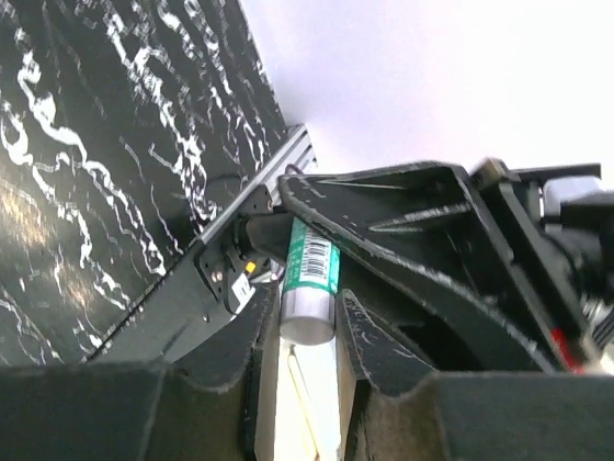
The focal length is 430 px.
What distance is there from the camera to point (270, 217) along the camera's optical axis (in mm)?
174

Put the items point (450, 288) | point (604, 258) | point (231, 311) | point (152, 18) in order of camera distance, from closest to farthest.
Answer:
point (450, 288) < point (604, 258) < point (152, 18) < point (231, 311)

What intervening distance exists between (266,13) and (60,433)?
778mm

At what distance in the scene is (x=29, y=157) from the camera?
0.358m

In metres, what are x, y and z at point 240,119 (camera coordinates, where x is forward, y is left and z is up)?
(0.639, 0.099, 0.166)

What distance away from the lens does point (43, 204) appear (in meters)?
0.366

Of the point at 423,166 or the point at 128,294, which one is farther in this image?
the point at 128,294

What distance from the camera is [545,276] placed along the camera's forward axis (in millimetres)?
164

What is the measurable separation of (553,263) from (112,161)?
1.321 feet

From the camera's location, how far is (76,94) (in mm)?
400

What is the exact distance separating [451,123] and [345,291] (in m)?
0.677

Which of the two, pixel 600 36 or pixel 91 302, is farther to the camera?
pixel 600 36

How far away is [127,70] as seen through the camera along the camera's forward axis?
0.456 metres

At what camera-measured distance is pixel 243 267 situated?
2.018 feet

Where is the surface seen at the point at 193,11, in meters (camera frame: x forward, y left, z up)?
(0.557, 0.148, 0.285)

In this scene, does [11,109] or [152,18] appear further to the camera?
[152,18]

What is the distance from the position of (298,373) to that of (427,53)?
0.559m

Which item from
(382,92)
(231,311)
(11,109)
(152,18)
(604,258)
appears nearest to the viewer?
(604,258)

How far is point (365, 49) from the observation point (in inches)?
27.56

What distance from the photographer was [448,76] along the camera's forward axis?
2.236 ft

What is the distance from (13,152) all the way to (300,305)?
1.073ft

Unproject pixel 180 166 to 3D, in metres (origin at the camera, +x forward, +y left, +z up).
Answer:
(0.517, 0.152, 0.077)

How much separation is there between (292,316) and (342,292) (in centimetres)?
2.0
